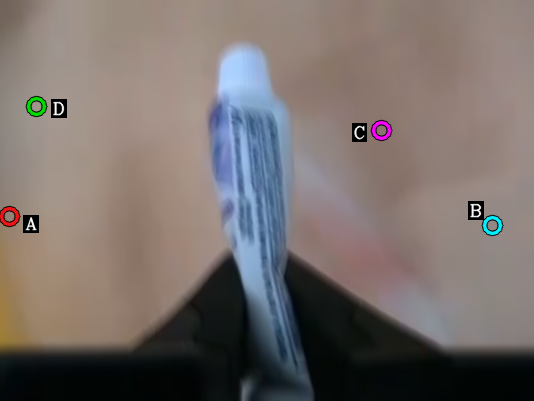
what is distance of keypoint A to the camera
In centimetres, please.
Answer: ~21.4 centimeters
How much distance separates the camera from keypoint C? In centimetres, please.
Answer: ~19.3 centimeters
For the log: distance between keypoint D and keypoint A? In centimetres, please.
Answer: ~6.8 centimeters
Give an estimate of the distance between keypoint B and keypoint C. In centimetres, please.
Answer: ~6.2 centimeters
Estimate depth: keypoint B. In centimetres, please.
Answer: ~17.8 centimeters
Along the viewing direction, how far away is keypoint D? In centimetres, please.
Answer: ~22.7 centimeters
